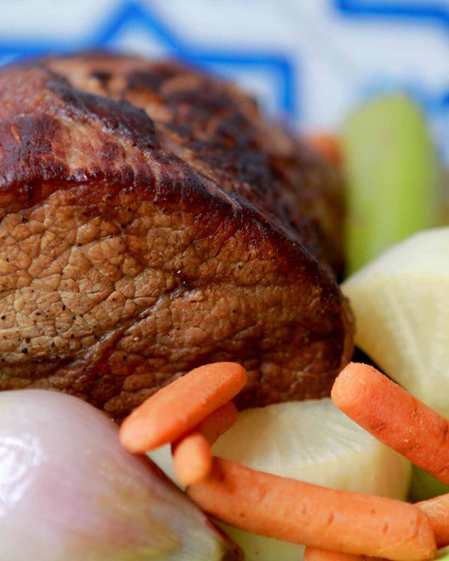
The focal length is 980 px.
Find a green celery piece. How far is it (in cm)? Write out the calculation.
Location: (387, 177)
Endpoints: (374, 256), (396, 95)
Size in pixels = sqrt((396 - 374)^2 + (256 - 95)^2) = 162 px
Actual size ≈ 6.2 cm
Depth = focal length * actual size / size in pixels = 980 * 6.2 / 162 = 37.5 cm
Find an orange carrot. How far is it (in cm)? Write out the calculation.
Location: (181, 406)
Endpoints: (122, 443), (242, 367)
Size in pixels = sqrt((242 - 122)^2 + (443 - 367)^2) = 142 px
Actual size ≈ 3.1 cm
Depth = focal length * actual size / size in pixels = 980 * 3.1 / 142 = 21.4 cm
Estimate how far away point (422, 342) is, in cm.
25.9
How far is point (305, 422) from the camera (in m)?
0.245
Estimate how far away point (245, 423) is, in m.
0.244
